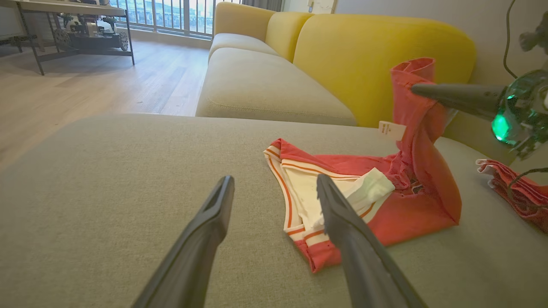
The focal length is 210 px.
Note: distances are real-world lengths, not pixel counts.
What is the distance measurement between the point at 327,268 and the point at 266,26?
2846 mm

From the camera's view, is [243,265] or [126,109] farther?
[126,109]

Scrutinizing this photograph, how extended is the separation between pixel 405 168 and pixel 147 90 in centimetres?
170.5

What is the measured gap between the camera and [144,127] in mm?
373

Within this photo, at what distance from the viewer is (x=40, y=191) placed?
22.4cm

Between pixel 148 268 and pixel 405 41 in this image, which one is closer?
pixel 148 268

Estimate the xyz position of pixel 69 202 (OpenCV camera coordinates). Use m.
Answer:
(-0.221, 0.042, 0.217)

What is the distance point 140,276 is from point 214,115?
519mm

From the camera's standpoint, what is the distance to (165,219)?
21.9cm

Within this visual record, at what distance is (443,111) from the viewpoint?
0.23m

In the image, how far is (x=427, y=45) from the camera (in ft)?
2.00

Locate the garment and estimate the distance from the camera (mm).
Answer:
(411, 218), 269 mm

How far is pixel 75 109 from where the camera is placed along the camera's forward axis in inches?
42.83

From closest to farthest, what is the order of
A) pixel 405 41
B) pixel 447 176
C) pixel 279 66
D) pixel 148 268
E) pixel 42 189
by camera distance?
pixel 148 268 < pixel 42 189 < pixel 447 176 < pixel 405 41 < pixel 279 66

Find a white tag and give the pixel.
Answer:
(391, 130)

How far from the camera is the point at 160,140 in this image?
13.26 inches

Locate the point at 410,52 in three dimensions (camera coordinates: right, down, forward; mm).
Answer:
(418, -341, 626)

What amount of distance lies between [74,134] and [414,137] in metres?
0.51

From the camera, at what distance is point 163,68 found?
200.7 centimetres
